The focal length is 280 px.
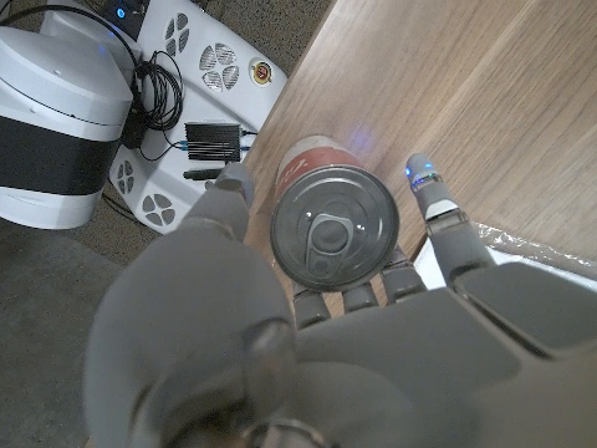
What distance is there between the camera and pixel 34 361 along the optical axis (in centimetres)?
78.8

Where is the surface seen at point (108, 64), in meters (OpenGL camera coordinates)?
(-0.308, 0.237, -0.445)

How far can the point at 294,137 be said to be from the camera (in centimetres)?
22.6

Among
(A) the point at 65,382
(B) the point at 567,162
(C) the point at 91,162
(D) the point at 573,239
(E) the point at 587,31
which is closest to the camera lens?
(E) the point at 587,31

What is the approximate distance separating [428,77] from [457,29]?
31 mm

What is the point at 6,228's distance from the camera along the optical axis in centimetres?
103.0

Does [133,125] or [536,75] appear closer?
[536,75]

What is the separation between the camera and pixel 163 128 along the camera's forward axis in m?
0.736

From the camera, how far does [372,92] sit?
216mm

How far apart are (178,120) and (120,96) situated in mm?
342

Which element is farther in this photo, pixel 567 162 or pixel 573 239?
pixel 573 239

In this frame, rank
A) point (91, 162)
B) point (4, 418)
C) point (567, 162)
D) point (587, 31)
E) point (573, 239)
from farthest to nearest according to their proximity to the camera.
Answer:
point (4, 418)
point (91, 162)
point (573, 239)
point (567, 162)
point (587, 31)

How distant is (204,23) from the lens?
0.645m

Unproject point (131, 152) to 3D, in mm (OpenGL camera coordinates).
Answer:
(-473, 184, -768)

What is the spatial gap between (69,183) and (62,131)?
0.245 feet

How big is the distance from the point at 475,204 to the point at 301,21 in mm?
871

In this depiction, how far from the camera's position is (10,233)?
1.024 meters

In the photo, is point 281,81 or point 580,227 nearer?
point 580,227

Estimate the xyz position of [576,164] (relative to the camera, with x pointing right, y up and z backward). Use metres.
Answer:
(0.230, 0.044, -0.242)

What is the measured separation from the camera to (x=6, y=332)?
2.609ft

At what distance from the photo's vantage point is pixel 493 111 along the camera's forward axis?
0.224m

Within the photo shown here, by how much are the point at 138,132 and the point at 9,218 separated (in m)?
0.415

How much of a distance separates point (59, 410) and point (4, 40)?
884 mm
